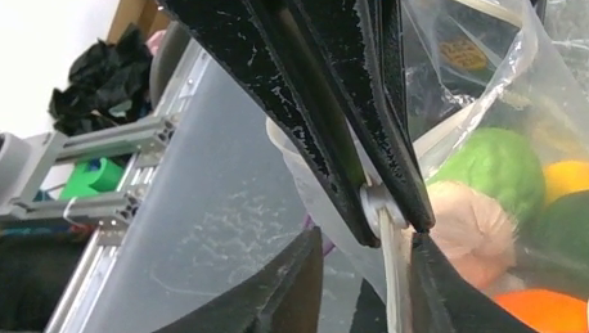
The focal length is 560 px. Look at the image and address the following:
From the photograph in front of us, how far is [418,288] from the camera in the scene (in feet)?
0.338

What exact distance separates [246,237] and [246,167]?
9.7cm

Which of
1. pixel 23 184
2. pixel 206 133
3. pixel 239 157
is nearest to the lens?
pixel 239 157

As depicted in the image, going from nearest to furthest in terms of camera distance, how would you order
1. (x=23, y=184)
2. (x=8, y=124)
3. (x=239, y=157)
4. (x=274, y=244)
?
(x=274, y=244) < (x=239, y=157) < (x=23, y=184) < (x=8, y=124)

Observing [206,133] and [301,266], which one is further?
[206,133]

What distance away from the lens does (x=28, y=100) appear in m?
2.651

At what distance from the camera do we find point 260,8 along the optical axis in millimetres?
120

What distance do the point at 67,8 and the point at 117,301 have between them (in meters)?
2.438

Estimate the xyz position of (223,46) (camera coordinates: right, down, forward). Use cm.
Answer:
(-1.5, -2.6, 12.4)

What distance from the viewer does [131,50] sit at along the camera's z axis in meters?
2.639

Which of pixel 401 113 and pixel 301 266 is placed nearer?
pixel 301 266

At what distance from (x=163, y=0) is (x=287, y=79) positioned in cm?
3.0

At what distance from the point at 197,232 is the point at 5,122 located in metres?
2.234

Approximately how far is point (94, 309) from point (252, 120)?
290 millimetres

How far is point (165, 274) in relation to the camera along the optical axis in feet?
2.118

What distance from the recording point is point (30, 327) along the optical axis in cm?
93.6

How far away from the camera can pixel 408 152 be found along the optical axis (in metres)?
0.143

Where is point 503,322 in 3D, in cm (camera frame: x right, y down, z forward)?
(3.2, 2.4, 8.2)

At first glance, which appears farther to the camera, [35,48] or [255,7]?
[35,48]

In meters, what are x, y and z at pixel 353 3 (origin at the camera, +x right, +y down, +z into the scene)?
(0.012, -0.034, 0.116)

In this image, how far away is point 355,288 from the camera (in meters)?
0.460

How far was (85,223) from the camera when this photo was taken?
0.822m

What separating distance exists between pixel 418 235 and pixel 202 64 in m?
0.774
